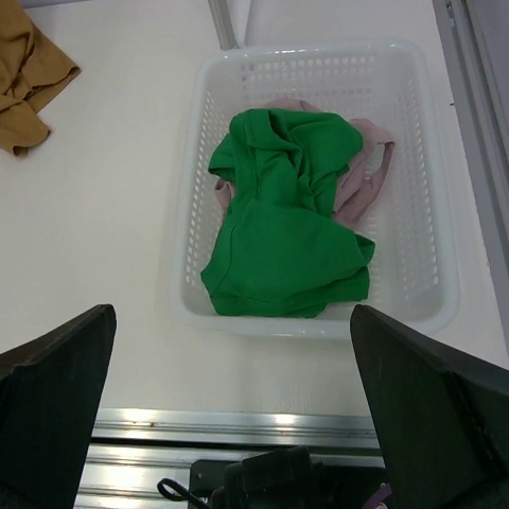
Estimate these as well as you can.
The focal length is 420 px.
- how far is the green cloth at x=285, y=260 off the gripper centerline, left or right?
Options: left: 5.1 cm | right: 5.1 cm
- right: 5.1 cm
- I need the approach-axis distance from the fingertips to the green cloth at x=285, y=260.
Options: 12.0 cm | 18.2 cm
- 18.2 cm
